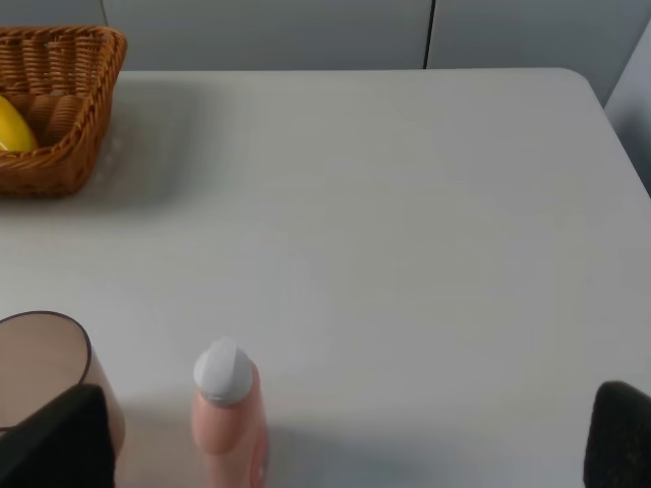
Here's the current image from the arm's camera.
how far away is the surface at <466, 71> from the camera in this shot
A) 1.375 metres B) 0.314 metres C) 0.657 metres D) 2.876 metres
C
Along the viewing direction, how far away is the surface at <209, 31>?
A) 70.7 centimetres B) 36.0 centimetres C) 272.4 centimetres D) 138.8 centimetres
A
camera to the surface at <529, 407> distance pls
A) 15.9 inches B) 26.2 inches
A
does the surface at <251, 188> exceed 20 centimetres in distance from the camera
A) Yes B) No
A
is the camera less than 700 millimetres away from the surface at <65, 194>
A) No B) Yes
B
